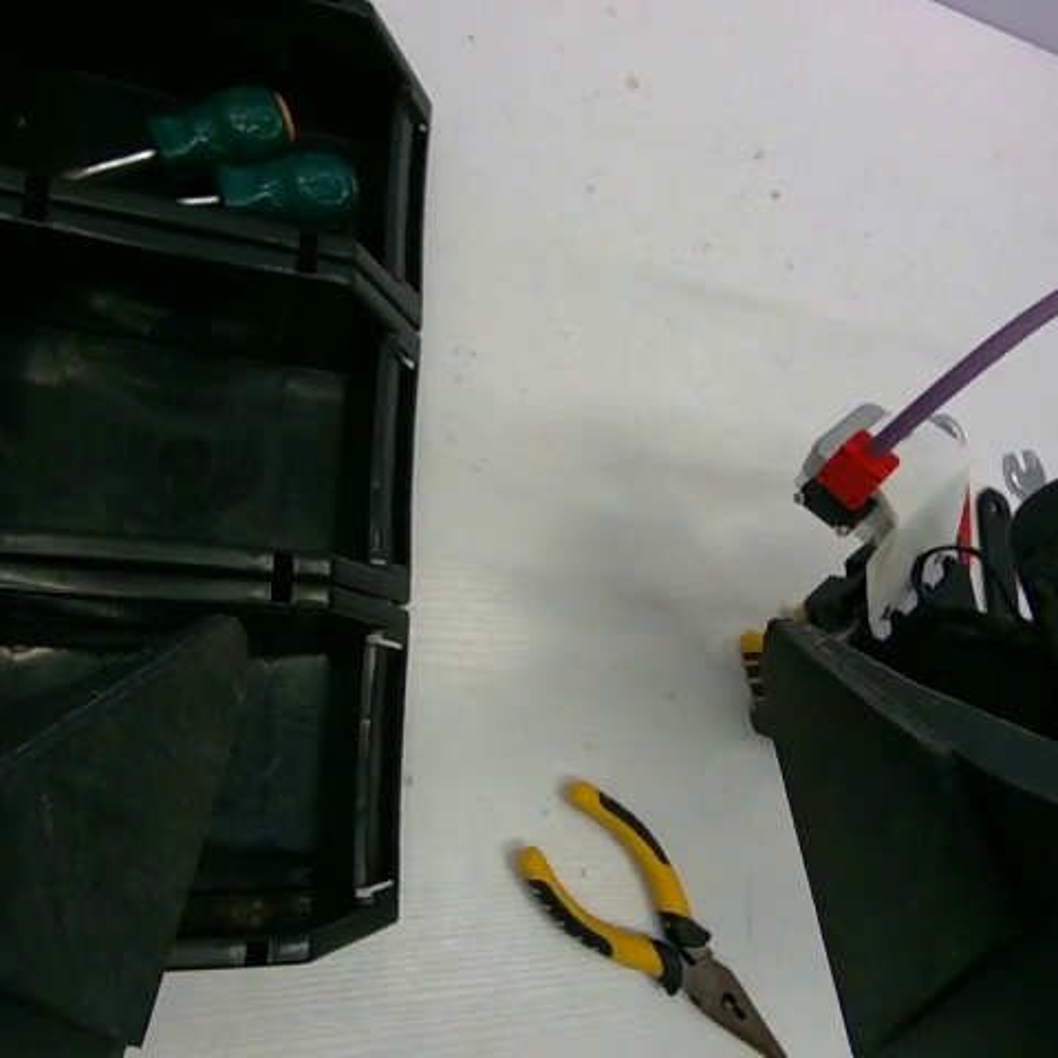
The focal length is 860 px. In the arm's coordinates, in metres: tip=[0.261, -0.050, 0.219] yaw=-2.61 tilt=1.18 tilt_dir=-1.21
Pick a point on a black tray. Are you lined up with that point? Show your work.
Black tray: at (135, 395)
Where the gripper would land, going straight down: (310, 714)
Error right in the image ≈ -0.079 m
Error up in the image ≈ 0.126 m
Image right, in the arm's axes = (cos(yaw), sin(yaw)) = (cos(-2.61), sin(-2.61)) = (-0.862, -0.507)
Image up, in the arm's axes = (-sin(yaw), cos(yaw)) = (0.507, -0.862)
Move = error right · image right + error up · image up = -0.079 · (-0.862, -0.507) + 0.126 · (0.507, -0.862) = (0.132, -0.069) m
New position = tip + move = (0.261, -0.050) + (0.132, -0.069) = (0.393, -0.119) m
Length of the move = √(0.132² + (-0.069)²) = 0.149 m
Lined up (within 0.02 m)? 0.149 ≥ 0.02, so no
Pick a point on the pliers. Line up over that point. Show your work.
Pliers: at (677, 959)
Where the gripper would land, going straight down: (310, 714)
Error right in the image ≈ 0.164 m
Error up in the image ≈ -0.104 m
Image right, in the arm's axes = (cos(yaw), sin(yaw)) = (cos(-2.61), sin(-2.61)) = (-0.862, -0.507)
Image up, in the arm's axes = (-sin(yaw), cos(yaw)) = (0.507, -0.862)
Move = error right · image right + error up · image up = 0.164 · (-0.862, -0.507) + (-0.104) · (0.507, -0.862) = (-0.194, 0.006) m
New position = tip + move = (0.261, -0.050) + (-0.194, 0.006) = (0.067, -0.044) m
Length of the move = √((-0.194)² + 0.006²) = 0.194 m
Lined up already (within 0.02 m)? 0.194 ≥ 0.02, so no
